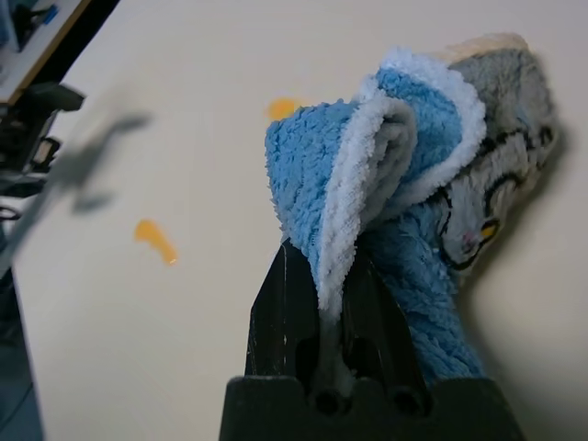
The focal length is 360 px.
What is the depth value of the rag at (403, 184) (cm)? 10.6 centimeters
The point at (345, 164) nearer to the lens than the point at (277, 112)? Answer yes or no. yes
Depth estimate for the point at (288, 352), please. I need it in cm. 7.5 centimeters
